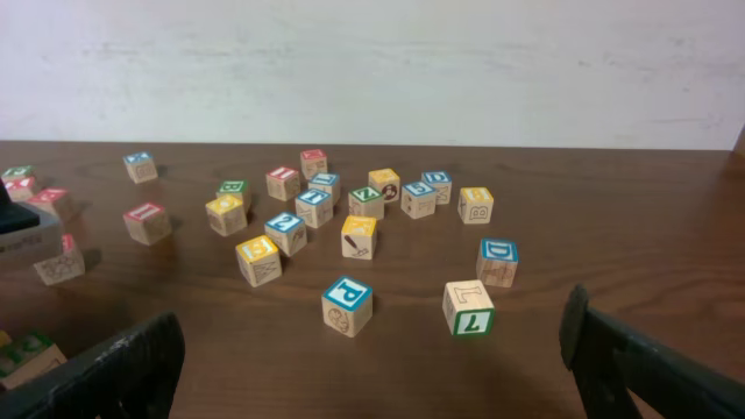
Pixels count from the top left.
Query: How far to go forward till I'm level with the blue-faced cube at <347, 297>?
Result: ~16.2cm
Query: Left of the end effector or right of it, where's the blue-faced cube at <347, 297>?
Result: left
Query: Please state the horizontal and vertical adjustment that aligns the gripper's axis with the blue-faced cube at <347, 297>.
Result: left: 1.7cm, down: 11.0cm
